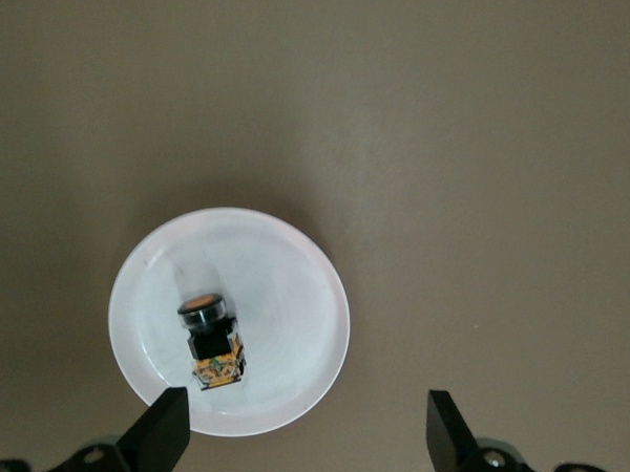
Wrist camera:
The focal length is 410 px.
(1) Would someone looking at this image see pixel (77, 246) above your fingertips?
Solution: Yep.
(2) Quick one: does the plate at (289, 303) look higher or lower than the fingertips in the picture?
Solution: In the picture, the plate at (289, 303) appears higher than the fingertips.
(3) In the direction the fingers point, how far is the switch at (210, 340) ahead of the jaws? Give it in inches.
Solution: The gripper's remaining advance to be level with the switch at (210, 340) is 5 inches.
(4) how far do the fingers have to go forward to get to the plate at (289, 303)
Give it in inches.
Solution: For the fingertips to be even with the plate at (289, 303), the arm must advance 6 inches.
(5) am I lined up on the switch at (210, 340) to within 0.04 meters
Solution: Nope.
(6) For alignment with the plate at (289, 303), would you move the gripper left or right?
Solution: Aligning the TCP with the plate at (289, 303) requires a shift to the left.
